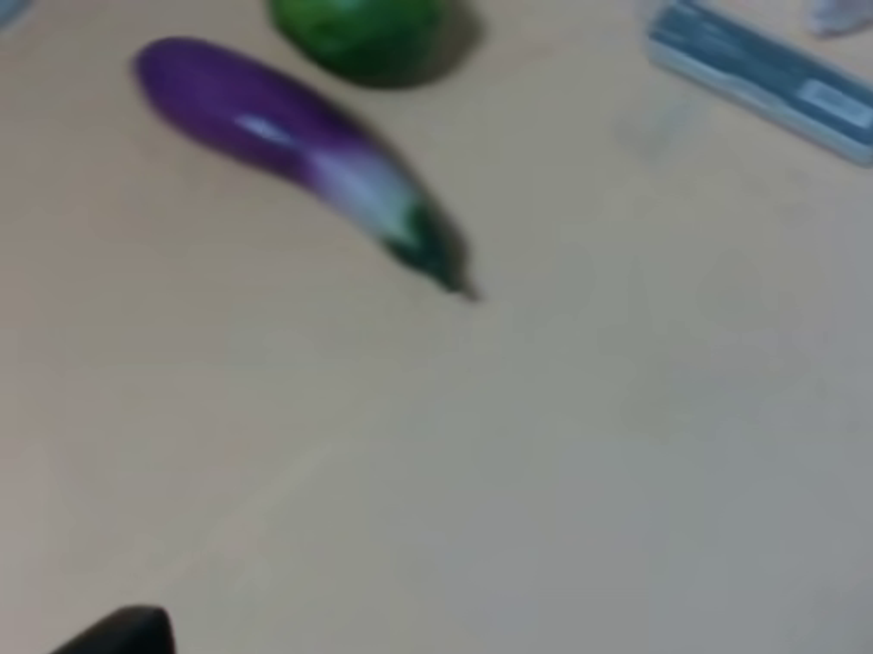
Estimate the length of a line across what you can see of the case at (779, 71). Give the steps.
Actual size ≈ 3.3 cm
Opposite edges: (758, 113), (791, 48)
Size in pixels = √((791 − 758)² + (113 − 48)²) = 73 px
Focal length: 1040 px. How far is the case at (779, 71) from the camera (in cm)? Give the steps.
Distance = focal length × actual size / size in pixels = 1040 × 3.3 / 73 = 47.0 cm
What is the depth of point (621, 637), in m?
0.428
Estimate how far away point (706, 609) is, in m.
0.430
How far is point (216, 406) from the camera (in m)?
0.473
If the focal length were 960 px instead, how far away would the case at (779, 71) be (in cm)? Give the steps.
Distance = focal length × actual size / size in pixels = 960 × 3.3 / 73 = 43.4 cm
